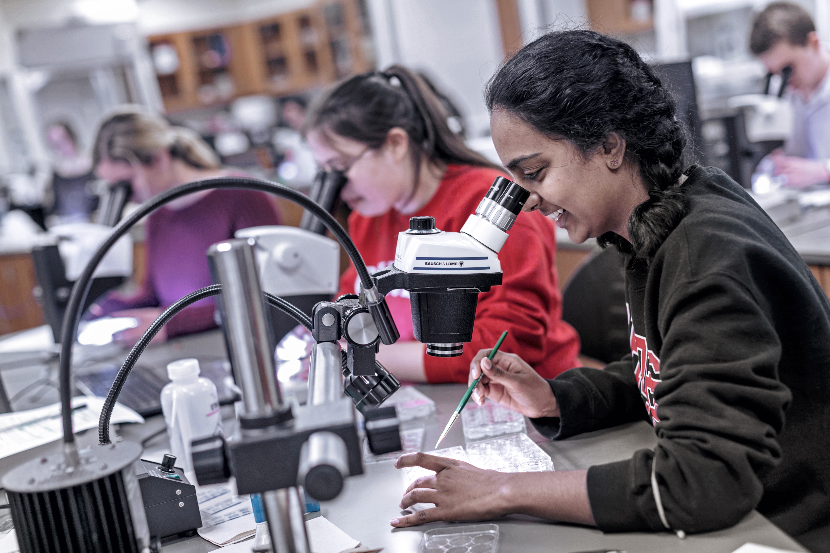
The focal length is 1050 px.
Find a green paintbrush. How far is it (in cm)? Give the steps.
Location: (470, 390)
Edge pixels: (436, 448), (506, 331)
Apparent span = √((506 − 436)² + (448 − 331)²) = 136 px
Real span ≈ 17.0 cm
Depth = focal length × real span / apparent span = 1050 × 17.0 / 136 = 131.2 cm
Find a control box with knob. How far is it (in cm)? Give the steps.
Location: (168, 498)
Edge pixels: (151, 461), (184, 535)
Apparent span = √((184 − 151)² + (535 − 461)²) = 81 px
Real span ≈ 9.4 cm
Depth = focal length × real span / apparent span = 1050 × 9.4 / 81 = 121.9 cm
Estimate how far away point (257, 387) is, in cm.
93.2
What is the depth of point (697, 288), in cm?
107.5
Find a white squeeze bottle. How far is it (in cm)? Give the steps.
Location: (188, 409)
Edge pixels: (188, 359), (191, 473)
Apparent span = √((191 − 188)² + (473 − 359)²) = 114 px
Real span ≈ 15.1 cm
Depth = focal length × real span / apparent span = 1050 × 15.1 / 114 = 139.1 cm
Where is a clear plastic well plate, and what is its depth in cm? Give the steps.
Location: (510, 454)
Edge pixels: (466, 451), (553, 462)
Apparent span = √((553 − 466)² + (462 − 451)²) = 88 px
Real span ≈ 10.7 cm
Depth = focal length × real span / apparent span = 1050 × 10.7 / 88 = 127.7 cm
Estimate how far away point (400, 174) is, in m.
1.817
